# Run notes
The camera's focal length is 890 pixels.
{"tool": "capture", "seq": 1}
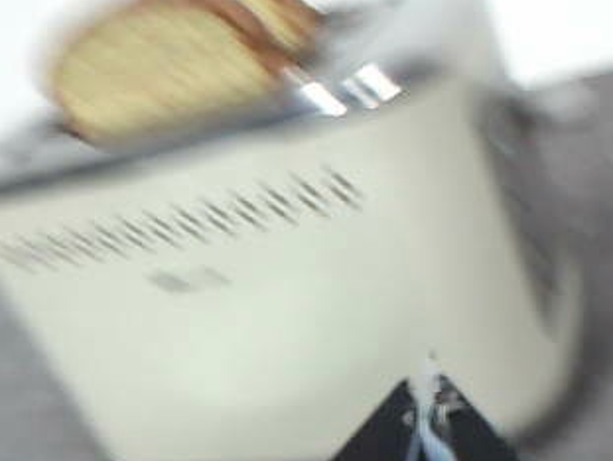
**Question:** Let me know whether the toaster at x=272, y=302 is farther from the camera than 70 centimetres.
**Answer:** no

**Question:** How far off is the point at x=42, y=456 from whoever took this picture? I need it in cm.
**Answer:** 54.9 centimetres

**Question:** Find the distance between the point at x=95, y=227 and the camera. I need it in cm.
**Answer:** 37.5 centimetres

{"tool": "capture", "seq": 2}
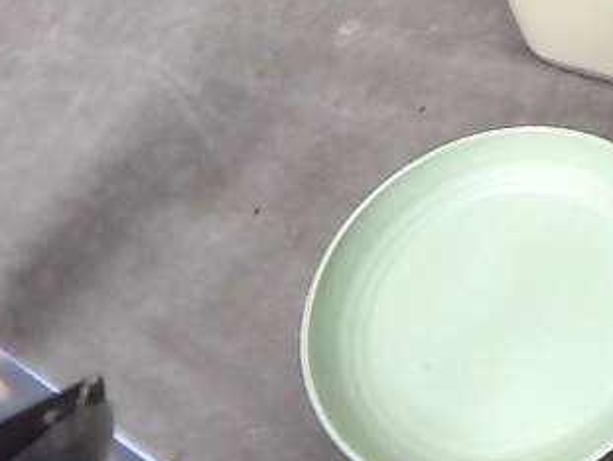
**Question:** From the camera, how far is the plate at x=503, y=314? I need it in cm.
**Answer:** 43.1 centimetres

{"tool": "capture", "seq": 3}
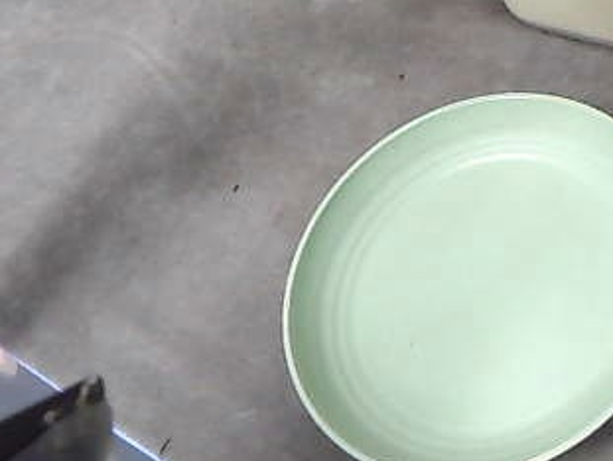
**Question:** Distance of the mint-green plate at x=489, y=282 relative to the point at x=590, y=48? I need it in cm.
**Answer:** 14.5 centimetres

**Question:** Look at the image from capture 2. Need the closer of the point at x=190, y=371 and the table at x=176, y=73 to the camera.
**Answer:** the point at x=190, y=371

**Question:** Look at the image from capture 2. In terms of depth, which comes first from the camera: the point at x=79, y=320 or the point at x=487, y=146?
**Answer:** the point at x=487, y=146

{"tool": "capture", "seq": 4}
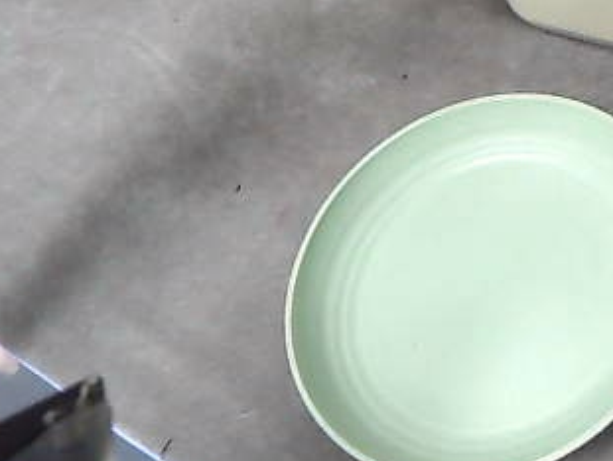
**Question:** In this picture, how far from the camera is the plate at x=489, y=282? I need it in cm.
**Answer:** 42.1 centimetres

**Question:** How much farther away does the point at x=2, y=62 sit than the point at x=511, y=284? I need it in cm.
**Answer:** 34.2 centimetres

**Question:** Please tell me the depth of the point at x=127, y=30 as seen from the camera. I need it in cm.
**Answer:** 69.3 centimetres

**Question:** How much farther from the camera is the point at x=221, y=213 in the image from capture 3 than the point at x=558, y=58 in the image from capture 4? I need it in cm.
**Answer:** 7.7 centimetres

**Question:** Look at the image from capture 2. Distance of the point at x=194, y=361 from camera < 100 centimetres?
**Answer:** yes

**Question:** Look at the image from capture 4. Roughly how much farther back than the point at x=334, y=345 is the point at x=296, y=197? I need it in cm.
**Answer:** 7.9 centimetres

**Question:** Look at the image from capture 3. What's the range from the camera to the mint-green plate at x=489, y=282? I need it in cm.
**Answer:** 42.1 centimetres

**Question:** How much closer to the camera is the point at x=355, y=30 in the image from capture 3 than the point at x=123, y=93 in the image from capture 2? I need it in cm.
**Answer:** 13.7 centimetres

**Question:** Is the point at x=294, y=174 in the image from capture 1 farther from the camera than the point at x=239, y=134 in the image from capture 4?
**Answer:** no

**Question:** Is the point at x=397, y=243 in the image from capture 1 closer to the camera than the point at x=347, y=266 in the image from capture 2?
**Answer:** yes

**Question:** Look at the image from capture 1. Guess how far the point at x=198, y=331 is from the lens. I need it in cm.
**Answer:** 38.7 centimetres

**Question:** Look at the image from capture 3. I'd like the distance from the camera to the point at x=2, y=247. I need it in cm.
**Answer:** 63.9 centimetres

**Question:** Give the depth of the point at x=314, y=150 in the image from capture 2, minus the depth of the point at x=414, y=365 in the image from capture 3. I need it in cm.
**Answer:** 14.6 centimetres

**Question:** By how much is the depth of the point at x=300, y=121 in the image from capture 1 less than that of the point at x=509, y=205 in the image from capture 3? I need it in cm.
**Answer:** 11.4 centimetres

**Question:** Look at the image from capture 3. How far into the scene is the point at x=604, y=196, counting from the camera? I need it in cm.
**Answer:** 40.9 centimetres

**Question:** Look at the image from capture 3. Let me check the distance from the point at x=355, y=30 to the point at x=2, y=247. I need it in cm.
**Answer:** 28.2 centimetres

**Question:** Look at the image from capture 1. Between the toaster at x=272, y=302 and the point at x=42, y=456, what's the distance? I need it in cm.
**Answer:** 25.4 centimetres

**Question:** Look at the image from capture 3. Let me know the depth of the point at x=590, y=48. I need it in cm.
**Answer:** 46.2 centimetres

